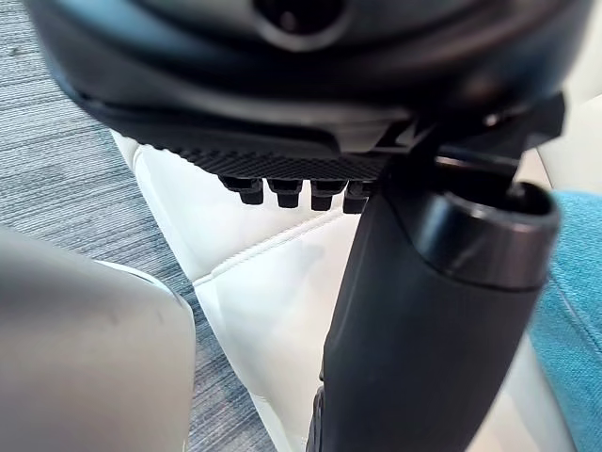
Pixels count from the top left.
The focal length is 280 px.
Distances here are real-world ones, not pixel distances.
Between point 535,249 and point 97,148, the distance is 67 centimetres.
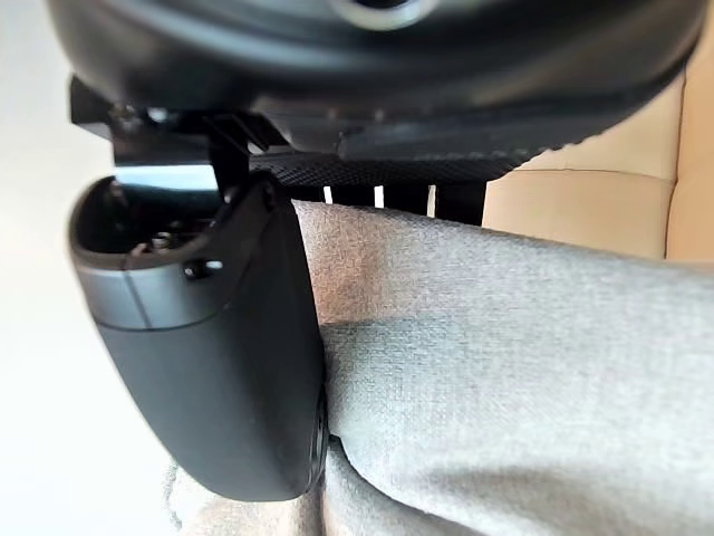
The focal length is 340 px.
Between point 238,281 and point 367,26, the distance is 4 centimetres.
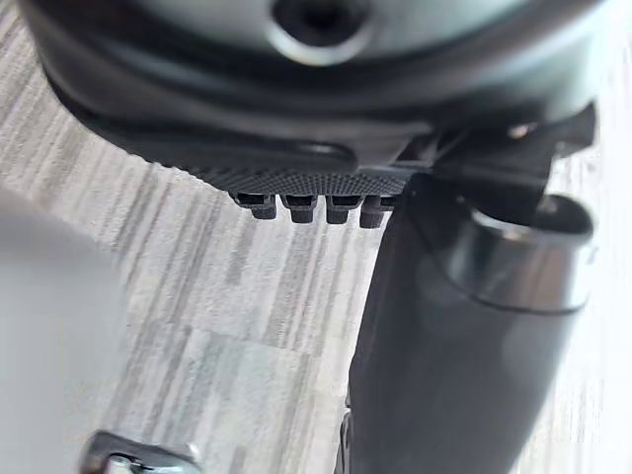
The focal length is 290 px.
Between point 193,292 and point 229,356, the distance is 15 centimetres.
